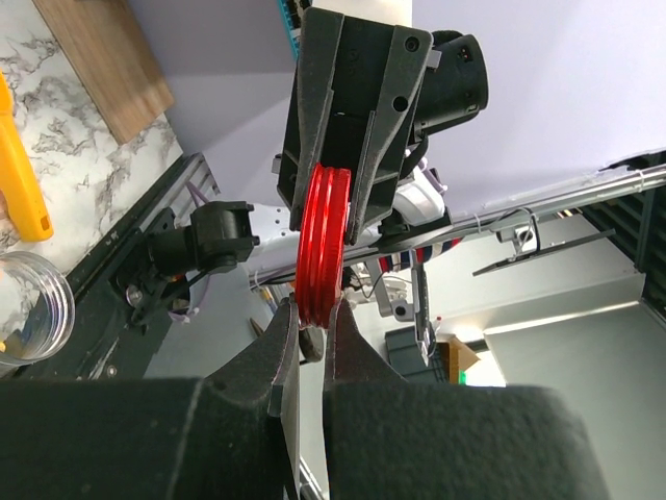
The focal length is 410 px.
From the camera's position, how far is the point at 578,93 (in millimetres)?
757

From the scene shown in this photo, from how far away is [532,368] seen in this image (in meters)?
3.00

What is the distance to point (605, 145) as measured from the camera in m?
0.82

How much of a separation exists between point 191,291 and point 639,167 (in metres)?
0.92

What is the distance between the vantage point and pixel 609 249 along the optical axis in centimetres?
333.1

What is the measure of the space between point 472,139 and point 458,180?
89 millimetres

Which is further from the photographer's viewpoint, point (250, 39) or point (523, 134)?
point (523, 134)

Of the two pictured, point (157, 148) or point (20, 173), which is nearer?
point (20, 173)

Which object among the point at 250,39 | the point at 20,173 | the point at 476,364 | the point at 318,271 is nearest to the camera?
the point at 318,271

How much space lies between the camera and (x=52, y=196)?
41.9 cm

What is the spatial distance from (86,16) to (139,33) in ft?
0.47

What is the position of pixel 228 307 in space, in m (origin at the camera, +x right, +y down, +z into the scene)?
(-0.206, 0.100, 0.777)

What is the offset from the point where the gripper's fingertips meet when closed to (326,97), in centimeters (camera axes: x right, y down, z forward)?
(0.2, -9.9, 5.8)

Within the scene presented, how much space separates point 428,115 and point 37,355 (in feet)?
0.97

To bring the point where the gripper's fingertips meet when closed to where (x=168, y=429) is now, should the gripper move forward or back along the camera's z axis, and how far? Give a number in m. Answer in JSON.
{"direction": "back", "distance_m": 0.118}

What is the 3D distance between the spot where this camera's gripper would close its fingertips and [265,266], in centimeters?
79.8

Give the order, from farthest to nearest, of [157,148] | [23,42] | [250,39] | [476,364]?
1. [476,364]
2. [250,39]
3. [157,148]
4. [23,42]

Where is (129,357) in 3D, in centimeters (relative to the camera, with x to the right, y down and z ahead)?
(-24.0, 11.9, 47.0)

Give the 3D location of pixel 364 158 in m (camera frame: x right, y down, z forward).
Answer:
(0.014, -0.046, 0.196)

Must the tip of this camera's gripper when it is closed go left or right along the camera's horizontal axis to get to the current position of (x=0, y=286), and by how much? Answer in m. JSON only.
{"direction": "left", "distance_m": 0.232}

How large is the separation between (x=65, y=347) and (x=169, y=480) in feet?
1.46

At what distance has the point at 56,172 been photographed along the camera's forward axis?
434 millimetres

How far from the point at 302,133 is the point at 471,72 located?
16.1 centimetres

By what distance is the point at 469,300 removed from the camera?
3259 millimetres

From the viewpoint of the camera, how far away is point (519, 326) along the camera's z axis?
329.8cm

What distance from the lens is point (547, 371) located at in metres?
2.94

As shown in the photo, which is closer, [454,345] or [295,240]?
[295,240]
